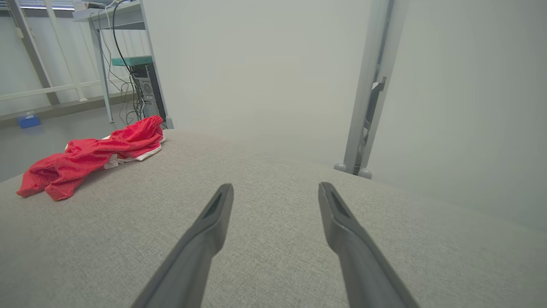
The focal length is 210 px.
Prompt: depth of the surface at (161,152)
[1] 43.6 cm
[2] 74.5 cm
Response: 1

Prompt: distance camera the surface at (48,234)
[1] 13.3 cm
[2] 24.3 cm
[3] 44.3 cm
Response: 2

Prompt: Depth to the surface at (507,205), please.
[1] 70.1 cm
[2] 104.6 cm
[3] 47.0 cm
[4] 31.5 cm
Response: 3

